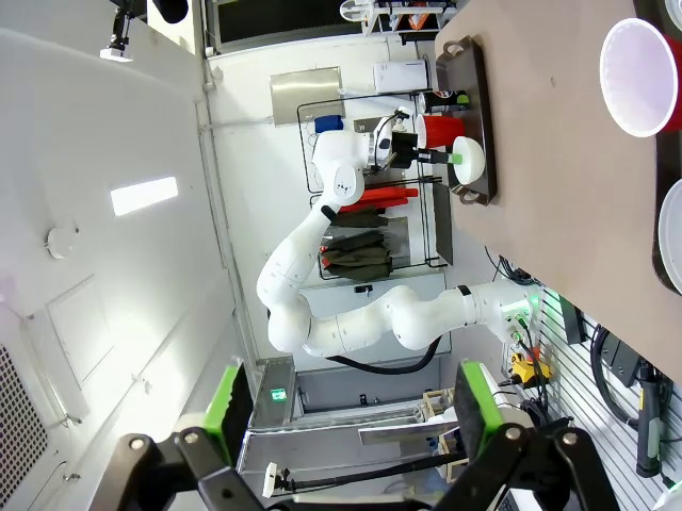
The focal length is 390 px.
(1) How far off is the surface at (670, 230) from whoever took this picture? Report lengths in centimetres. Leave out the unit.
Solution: 26.7
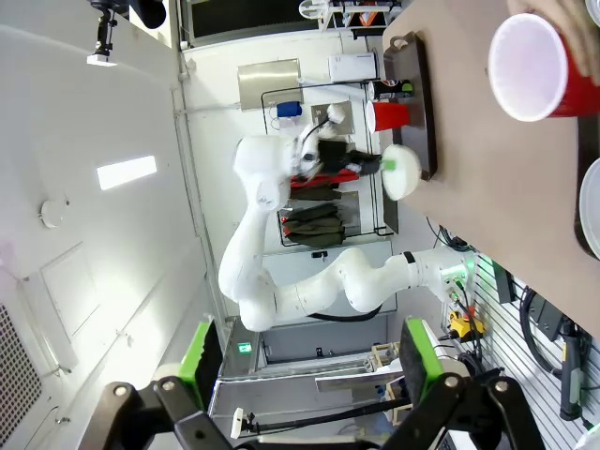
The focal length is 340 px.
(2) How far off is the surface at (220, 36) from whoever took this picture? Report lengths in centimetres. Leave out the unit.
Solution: 331.6
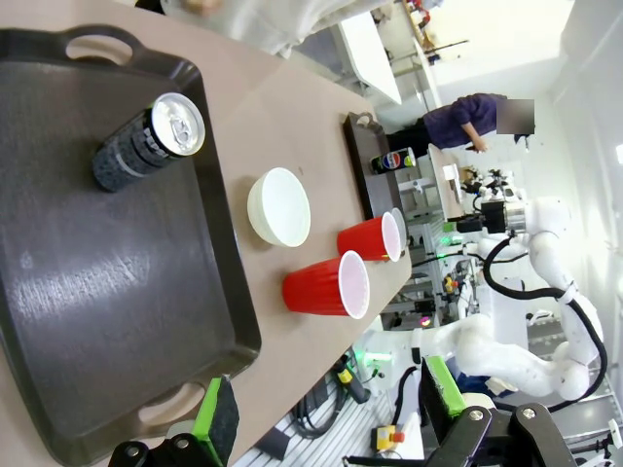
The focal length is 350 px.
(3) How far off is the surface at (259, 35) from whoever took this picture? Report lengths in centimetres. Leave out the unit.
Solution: 56.1
